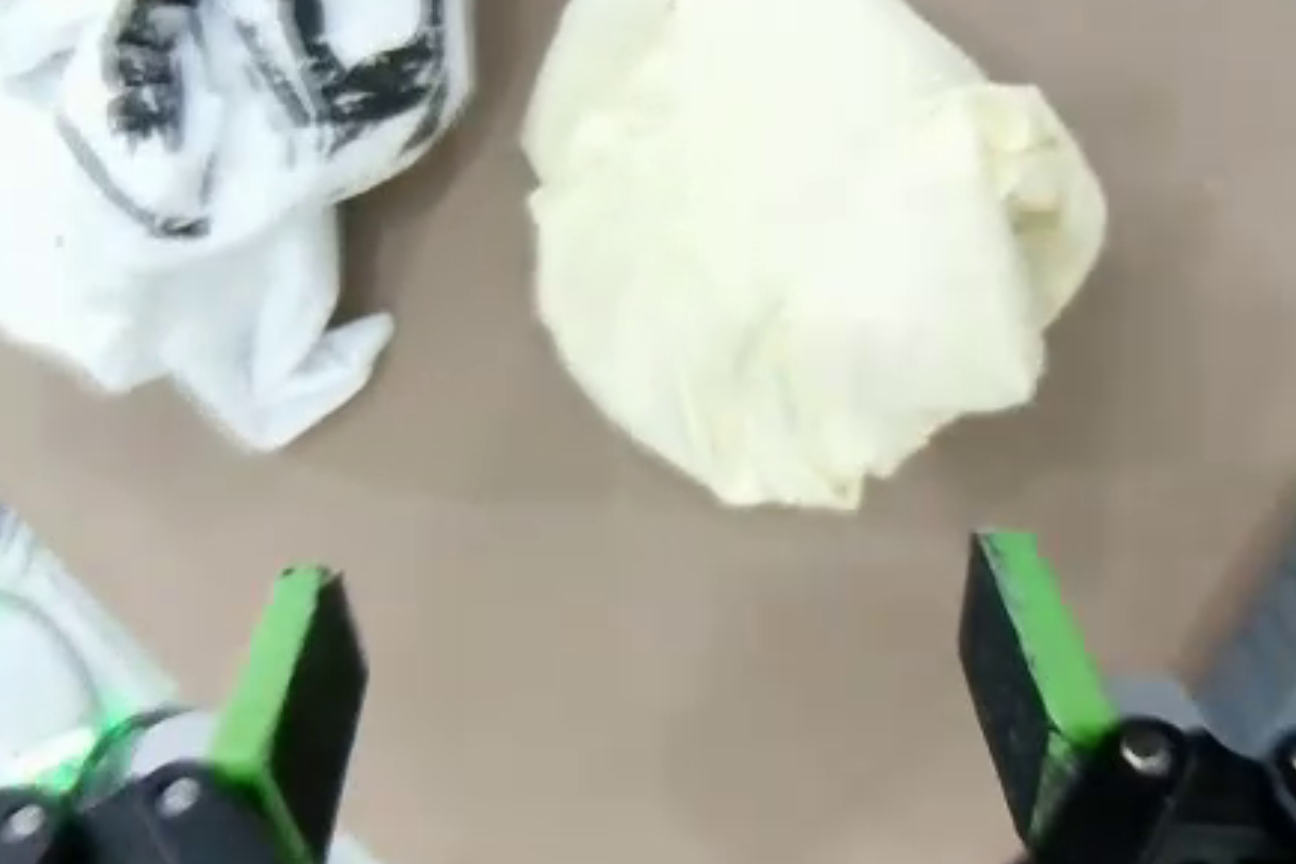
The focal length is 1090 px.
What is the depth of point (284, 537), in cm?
53.2
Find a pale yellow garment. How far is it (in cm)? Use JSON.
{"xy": [817, 239], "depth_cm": 39.1}
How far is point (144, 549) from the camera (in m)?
0.564
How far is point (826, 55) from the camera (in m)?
0.389
